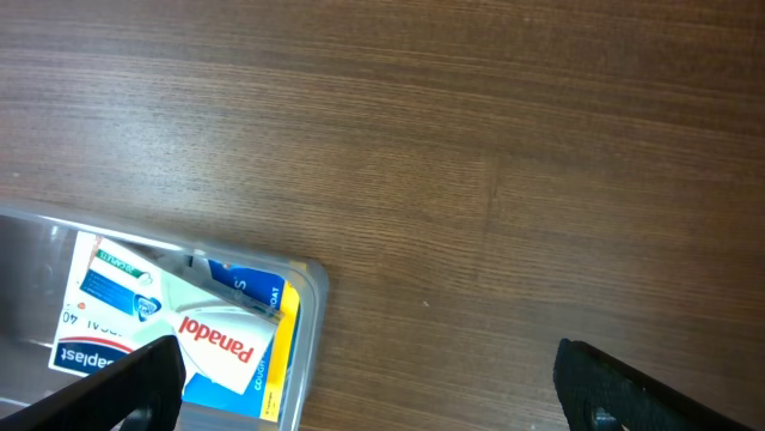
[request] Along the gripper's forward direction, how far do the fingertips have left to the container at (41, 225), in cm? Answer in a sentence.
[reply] It's 20.4 cm.
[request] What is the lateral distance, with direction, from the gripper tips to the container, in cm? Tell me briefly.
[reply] Roughly 27.4 cm left for the container.
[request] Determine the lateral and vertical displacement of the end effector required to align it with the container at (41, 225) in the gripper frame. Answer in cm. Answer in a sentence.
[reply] Move the gripper 27.4 cm left and 6.6 cm down.
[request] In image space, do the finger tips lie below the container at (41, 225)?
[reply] Yes.
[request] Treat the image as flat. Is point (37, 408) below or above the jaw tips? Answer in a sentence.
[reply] In the image, point (37, 408) is below the jaw tips.
